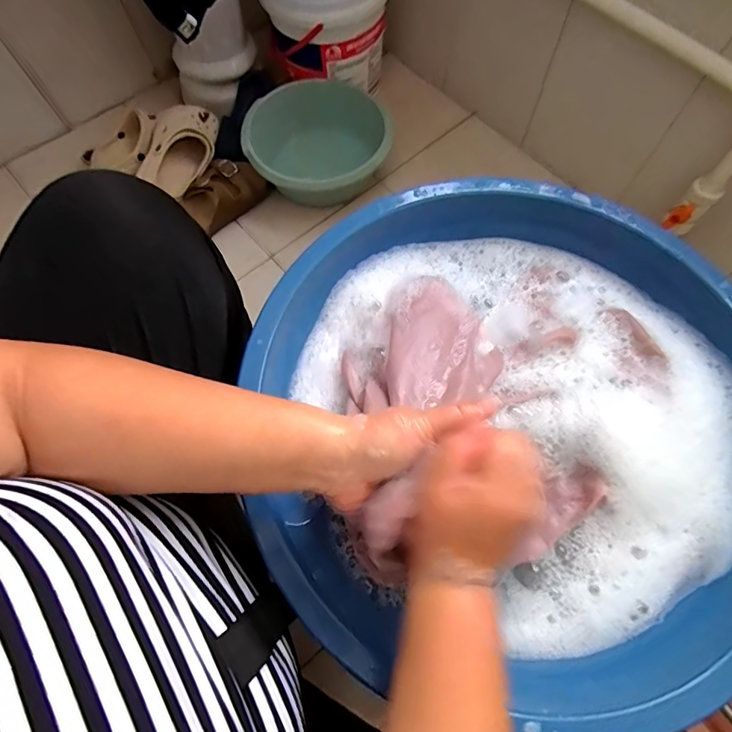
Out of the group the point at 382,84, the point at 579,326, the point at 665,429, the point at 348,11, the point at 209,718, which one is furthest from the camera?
the point at 382,84

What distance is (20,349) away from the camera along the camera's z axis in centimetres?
27.6

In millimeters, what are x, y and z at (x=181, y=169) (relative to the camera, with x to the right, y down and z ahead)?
(-374, -400, 922)

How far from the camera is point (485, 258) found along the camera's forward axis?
51.9 cm

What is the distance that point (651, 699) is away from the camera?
0.32 meters

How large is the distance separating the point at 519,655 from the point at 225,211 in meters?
0.90

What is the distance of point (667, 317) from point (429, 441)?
353 millimetres

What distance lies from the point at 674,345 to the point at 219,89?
1040mm

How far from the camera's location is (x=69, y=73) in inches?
38.55

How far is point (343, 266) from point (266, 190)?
0.57m

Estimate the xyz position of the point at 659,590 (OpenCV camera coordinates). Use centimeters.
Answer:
(25.8, 19.7, 39.8)

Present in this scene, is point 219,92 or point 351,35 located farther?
point 219,92

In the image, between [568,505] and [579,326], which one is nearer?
[568,505]

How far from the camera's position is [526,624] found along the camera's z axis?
38.7cm

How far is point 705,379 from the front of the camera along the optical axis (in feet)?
1.47

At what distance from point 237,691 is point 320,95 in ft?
3.50

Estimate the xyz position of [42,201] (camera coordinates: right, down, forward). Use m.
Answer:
(-0.244, -0.124, 0.342)

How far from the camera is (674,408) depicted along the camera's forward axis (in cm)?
42.7

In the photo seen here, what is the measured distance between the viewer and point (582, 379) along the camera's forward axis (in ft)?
1.51

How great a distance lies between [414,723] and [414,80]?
1198 millimetres

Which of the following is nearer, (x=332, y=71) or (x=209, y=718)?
(x=209, y=718)

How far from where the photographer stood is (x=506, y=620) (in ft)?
1.27

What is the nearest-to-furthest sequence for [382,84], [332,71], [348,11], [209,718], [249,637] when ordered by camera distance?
[209,718]
[249,637]
[348,11]
[332,71]
[382,84]
